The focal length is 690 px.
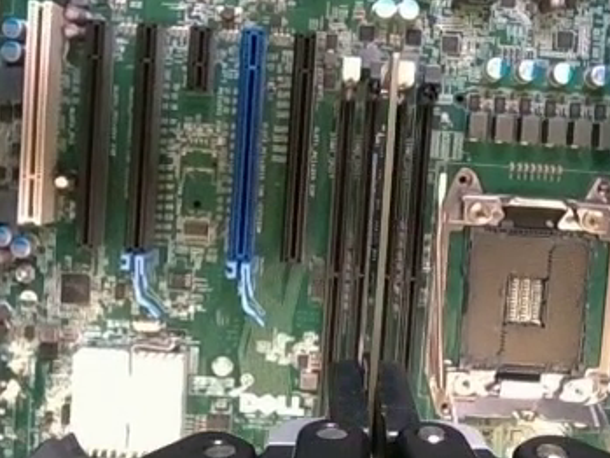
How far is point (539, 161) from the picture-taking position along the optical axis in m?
0.276

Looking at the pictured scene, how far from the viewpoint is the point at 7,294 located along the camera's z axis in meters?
0.281

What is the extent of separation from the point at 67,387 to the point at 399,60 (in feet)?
0.615

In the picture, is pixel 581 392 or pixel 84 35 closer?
pixel 84 35

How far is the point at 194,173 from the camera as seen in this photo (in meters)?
0.276

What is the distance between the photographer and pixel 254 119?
26.5cm

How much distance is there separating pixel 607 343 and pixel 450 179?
0.309 feet

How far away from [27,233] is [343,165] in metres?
0.130

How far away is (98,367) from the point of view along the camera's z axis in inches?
10.92

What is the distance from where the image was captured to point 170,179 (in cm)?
27.6

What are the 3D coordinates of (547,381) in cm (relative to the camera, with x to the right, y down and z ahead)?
(9.9, 6.2, 28.4)

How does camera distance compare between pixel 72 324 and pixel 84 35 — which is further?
pixel 72 324

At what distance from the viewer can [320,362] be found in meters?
0.284

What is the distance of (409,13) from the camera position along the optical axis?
0.260 m

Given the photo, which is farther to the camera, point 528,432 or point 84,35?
point 528,432

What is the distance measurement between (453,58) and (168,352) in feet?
0.539

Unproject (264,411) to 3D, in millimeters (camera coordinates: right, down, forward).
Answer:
(-16, 74, 286)

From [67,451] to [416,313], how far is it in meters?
0.139

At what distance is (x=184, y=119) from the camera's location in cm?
27.4

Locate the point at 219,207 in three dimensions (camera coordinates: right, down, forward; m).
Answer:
(-0.034, -0.009, 0.278)

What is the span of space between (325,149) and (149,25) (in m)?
0.084
